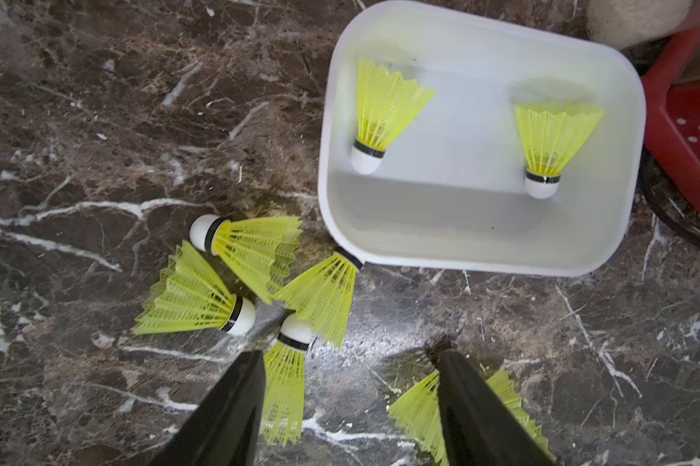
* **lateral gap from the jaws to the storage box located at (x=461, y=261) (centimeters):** right 8.0
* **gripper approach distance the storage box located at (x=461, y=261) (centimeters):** 11.2
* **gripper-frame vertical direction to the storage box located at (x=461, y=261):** down
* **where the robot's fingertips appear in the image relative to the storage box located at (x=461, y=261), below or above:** below
